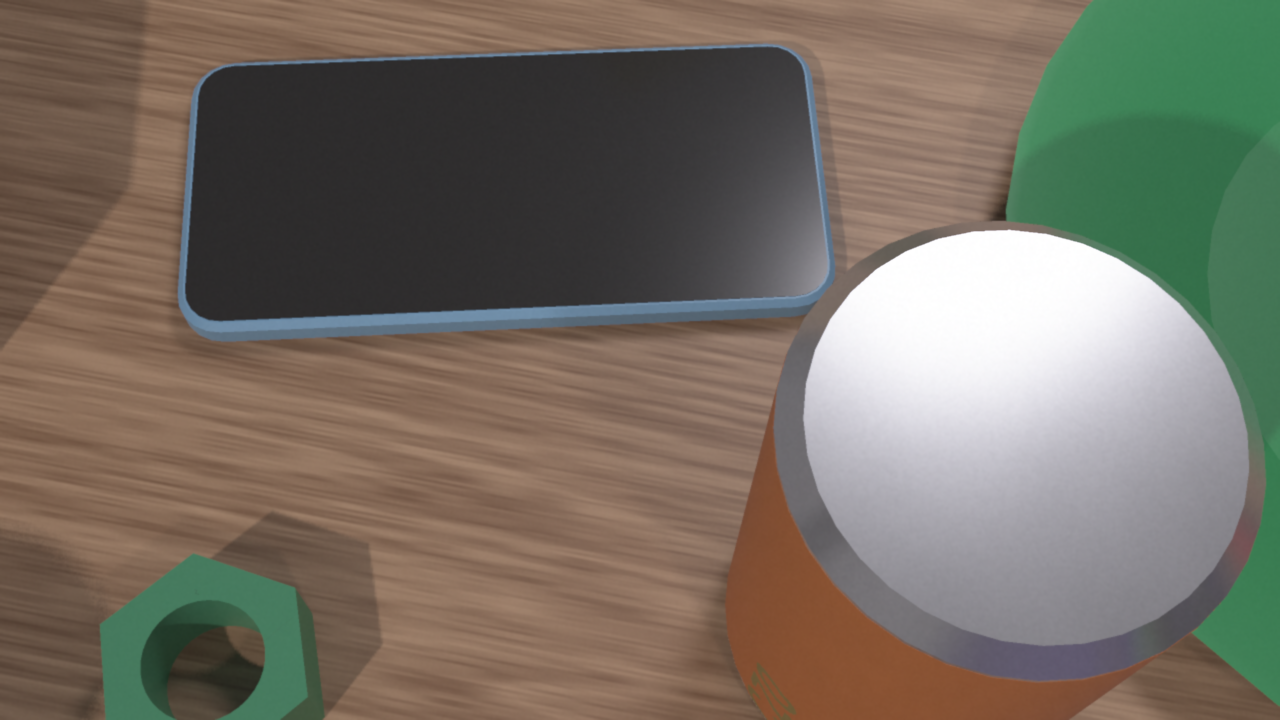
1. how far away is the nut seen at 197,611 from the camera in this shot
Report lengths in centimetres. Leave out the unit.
31
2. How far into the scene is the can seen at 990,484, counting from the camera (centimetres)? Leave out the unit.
22
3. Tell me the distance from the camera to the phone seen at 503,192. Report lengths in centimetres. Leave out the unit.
36
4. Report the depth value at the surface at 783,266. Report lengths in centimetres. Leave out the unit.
35
